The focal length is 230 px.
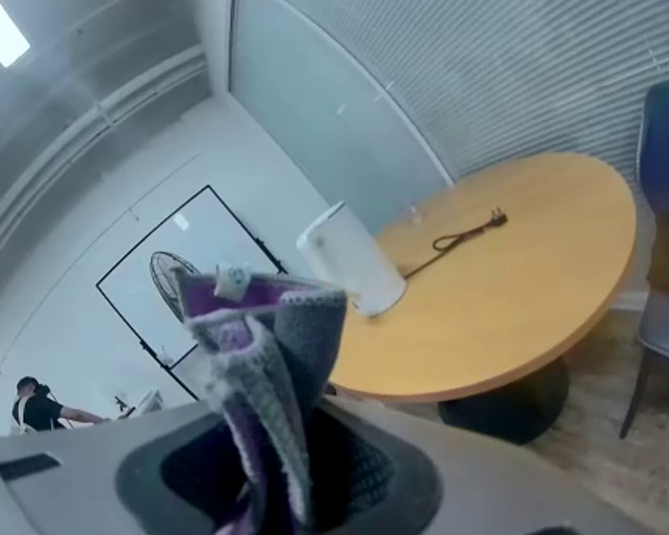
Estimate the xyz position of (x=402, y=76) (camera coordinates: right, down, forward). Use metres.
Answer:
(0.327, -0.820, 0.879)

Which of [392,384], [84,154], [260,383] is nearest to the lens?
[260,383]

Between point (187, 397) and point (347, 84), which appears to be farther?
point (187, 397)

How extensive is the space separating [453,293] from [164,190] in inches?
91.14

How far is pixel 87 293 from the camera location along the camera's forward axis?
4.675 feet

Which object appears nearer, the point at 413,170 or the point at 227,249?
the point at 413,170

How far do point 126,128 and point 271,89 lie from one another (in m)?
1.592

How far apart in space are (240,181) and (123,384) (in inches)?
89.02

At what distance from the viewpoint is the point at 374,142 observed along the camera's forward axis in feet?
4.129

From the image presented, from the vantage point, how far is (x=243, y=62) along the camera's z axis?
53.57 inches

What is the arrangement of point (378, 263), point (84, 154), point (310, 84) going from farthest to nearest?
point (84, 154), point (310, 84), point (378, 263)

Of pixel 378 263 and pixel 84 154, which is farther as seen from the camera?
pixel 84 154

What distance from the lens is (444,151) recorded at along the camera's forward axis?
1.028m

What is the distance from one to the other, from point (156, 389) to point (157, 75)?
2831mm

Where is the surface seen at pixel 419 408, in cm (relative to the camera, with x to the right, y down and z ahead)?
(44.0, 68.0, 105.5)

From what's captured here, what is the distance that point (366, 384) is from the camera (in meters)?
0.394

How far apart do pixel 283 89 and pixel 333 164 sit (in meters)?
0.627

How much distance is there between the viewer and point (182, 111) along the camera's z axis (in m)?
1.808

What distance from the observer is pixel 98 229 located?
4.878 ft

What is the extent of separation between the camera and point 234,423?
64 mm

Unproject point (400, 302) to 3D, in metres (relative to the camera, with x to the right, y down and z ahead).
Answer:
(0.156, 0.081, 0.553)

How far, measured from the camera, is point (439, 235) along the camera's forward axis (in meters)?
0.716

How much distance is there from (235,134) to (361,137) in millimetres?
1392
